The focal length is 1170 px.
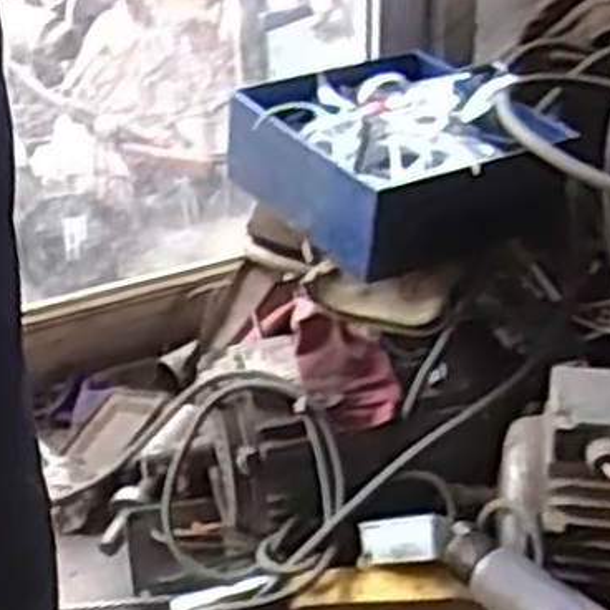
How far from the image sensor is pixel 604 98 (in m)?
1.28

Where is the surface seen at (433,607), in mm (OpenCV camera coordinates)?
(103, 246, 966)

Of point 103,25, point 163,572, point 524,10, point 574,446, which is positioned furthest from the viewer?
point 103,25

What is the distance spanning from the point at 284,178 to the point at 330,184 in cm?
5.4

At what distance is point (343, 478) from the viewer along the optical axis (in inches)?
39.92

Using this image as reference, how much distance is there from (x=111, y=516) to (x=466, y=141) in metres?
0.49

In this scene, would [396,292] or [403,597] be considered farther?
[396,292]

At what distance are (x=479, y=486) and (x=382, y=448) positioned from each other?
9.9 centimetres

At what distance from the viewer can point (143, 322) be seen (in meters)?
1.36

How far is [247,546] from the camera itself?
1074 millimetres

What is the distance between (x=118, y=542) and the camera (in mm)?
1078

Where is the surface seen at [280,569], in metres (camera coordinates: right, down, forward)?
(-0.021, 0.226, 1.003)

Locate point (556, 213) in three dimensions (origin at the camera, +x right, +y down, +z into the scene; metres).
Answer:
(0.236, -0.087, 1.142)

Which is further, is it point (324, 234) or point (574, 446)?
point (324, 234)

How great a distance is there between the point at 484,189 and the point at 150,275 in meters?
0.42

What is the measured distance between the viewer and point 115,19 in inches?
76.09

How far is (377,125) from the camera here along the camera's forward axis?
3.708 ft

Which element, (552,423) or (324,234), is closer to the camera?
(552,423)

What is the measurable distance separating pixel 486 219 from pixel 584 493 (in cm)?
32.3

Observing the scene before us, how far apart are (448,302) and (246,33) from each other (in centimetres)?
94.3

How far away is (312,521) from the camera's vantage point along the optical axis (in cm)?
101.5

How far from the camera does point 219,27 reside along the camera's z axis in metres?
1.90

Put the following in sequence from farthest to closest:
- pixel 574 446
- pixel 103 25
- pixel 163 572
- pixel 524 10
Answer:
pixel 103 25
pixel 524 10
pixel 163 572
pixel 574 446
